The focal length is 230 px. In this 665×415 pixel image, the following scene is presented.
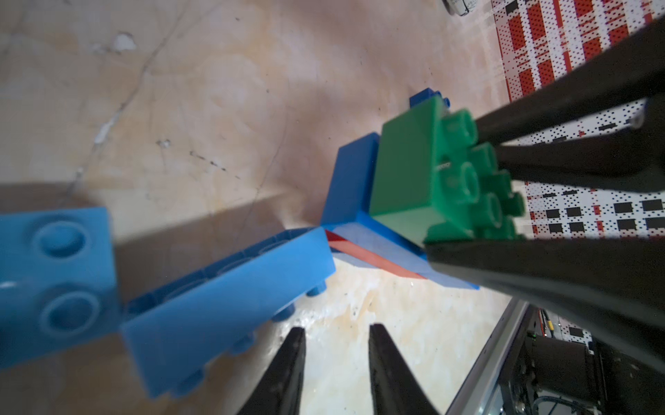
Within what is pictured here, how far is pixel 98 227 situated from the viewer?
6.1cm

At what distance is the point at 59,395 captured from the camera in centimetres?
6.6

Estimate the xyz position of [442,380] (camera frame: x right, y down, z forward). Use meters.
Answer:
(0.089, 0.137, 0.195)

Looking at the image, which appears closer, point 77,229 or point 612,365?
point 77,229

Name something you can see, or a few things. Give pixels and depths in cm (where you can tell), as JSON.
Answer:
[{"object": "long light-blue brick", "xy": [231, 297], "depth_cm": 6.9}, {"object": "small light-blue brick", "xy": [54, 273]}, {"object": "green brick", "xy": [406, 169], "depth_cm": 6.2}]

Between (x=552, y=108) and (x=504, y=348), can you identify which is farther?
(x=504, y=348)

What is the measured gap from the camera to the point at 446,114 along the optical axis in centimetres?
6.5

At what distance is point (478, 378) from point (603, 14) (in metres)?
0.637

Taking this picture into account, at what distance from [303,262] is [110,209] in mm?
66

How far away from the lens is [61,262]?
0.178 ft

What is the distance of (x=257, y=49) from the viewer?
118 mm

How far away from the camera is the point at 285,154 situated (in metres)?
0.122

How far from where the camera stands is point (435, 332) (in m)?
0.195

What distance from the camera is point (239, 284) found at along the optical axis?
0.071 meters

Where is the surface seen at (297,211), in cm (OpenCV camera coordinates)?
(-2.0, 0.3, 12.3)

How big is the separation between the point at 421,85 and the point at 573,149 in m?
0.176

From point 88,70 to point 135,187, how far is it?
0.038 m

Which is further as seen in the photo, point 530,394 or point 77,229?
point 530,394
